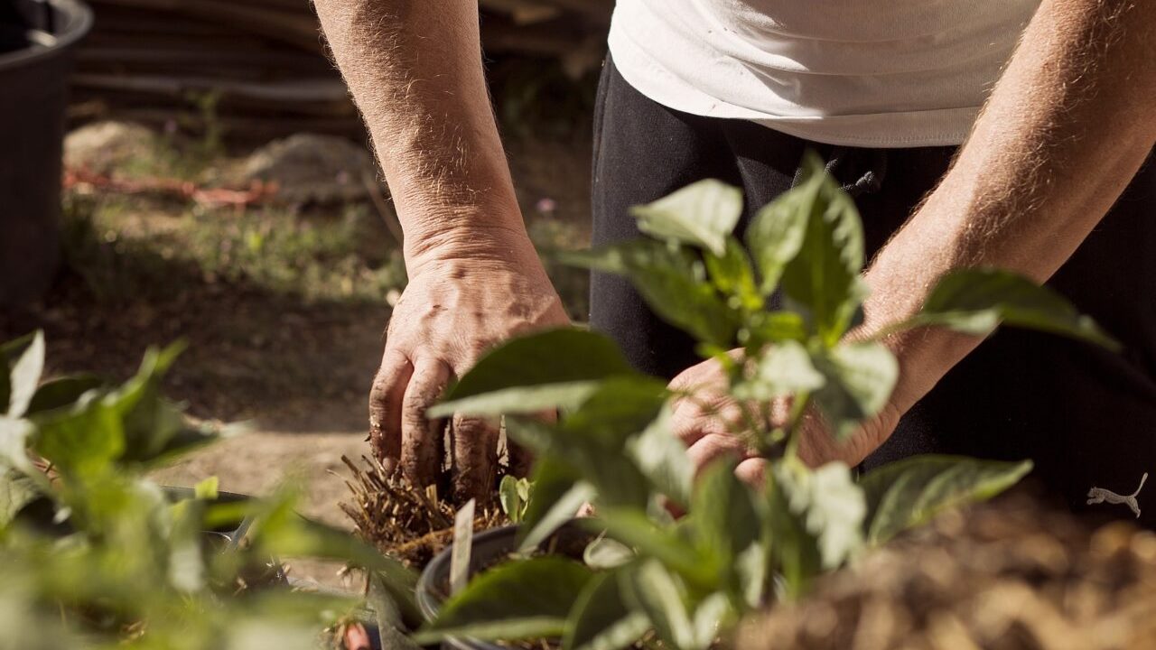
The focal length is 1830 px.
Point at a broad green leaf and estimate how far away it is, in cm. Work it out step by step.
Location: (1003, 305)
Opposite edges: (927, 296), (1119, 345)
Size in the image = √((1119 - 927)² + (345 - 296)²) = 198 px
Actual size ≈ 10.0 cm
Depth = focal length × actual size / size in the image = 1830 × 10.0 / 198 = 92.4 cm
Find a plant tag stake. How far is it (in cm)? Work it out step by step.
Location: (461, 547)
Opposite edges: (455, 592), (470, 498)
Size in the image = √((470 - 455)² + (592 - 498)²) = 95 px
Actual size ≈ 5.8 cm
Depth = focal length × actual size / size in the image = 1830 × 5.8 / 95 = 111.7 cm
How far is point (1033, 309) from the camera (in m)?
0.92
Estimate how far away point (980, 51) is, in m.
1.66
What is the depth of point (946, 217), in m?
1.42
